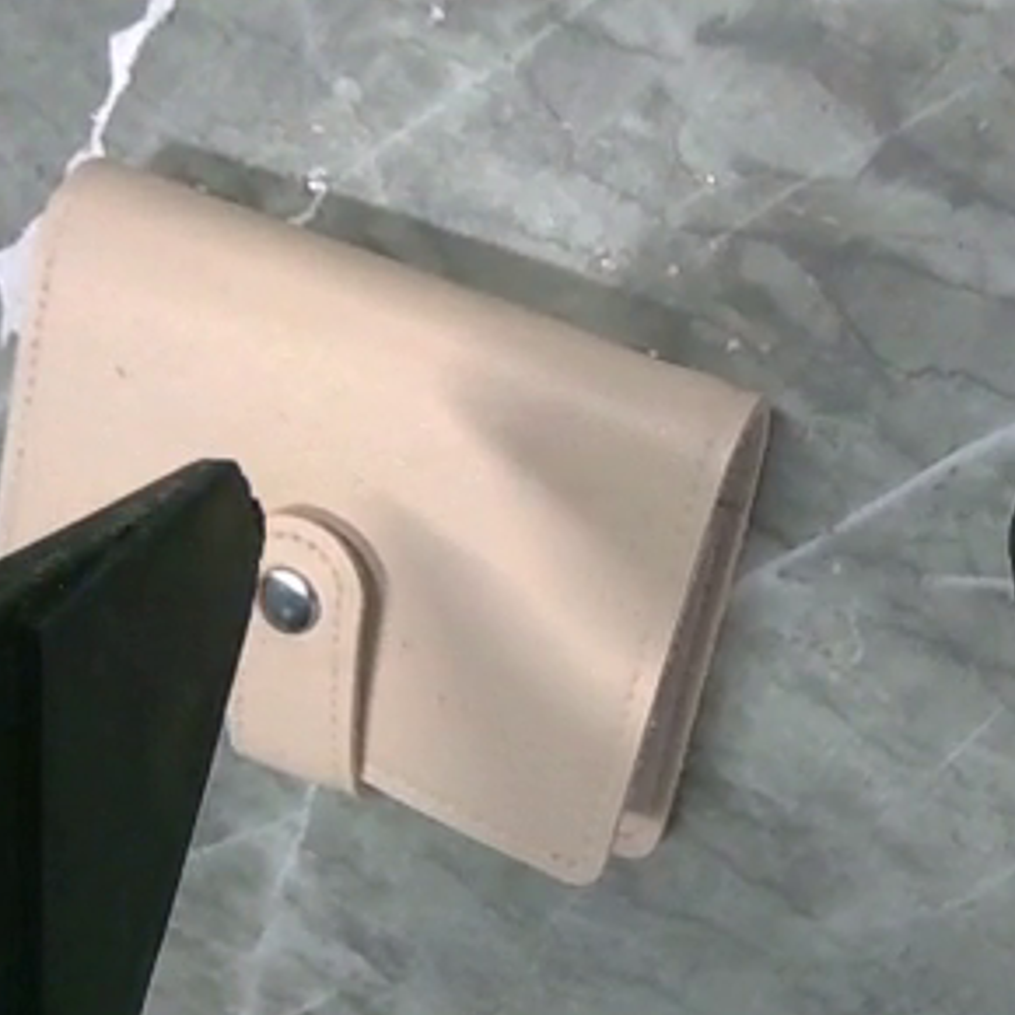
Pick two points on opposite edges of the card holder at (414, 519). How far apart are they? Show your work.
Physical span: about 10.7 cm
Edge pixels: (12, 402), (710, 655)
Span in pixels = sqrt((710 - 12)^2 + (655 - 402)^2) = 742 px
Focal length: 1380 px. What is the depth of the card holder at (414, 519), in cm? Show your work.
Depth = focal length * physical span / span in pixels = 1380 * 10.7 / 742 = 19.9 cm
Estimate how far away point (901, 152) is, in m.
0.172
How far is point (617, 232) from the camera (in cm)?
18.6
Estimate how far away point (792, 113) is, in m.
0.175
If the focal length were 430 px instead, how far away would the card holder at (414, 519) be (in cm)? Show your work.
Depth = focal length * physical span / span in pixels = 430 * 10.7 / 742 = 6.2 cm
